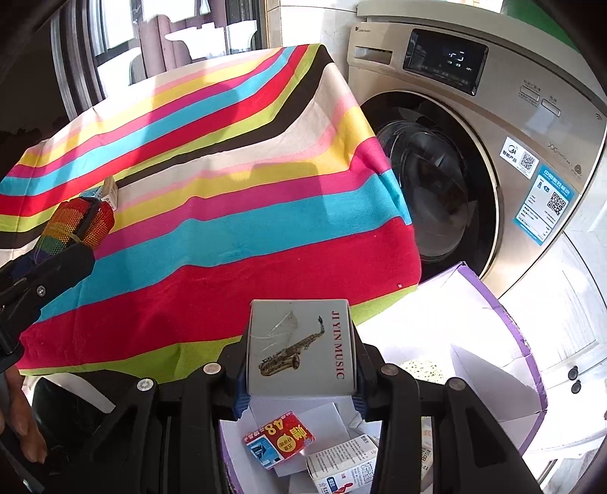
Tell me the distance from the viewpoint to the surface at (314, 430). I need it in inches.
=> The depth is 7.9in.
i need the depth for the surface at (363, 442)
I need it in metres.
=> The depth is 0.174m.
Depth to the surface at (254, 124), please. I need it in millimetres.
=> Roughly 363mm.
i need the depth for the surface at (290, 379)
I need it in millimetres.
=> Maybe 83mm.
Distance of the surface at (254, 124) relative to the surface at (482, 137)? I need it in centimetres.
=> About 38.1cm, straight-line.
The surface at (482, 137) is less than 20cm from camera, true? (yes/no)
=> no
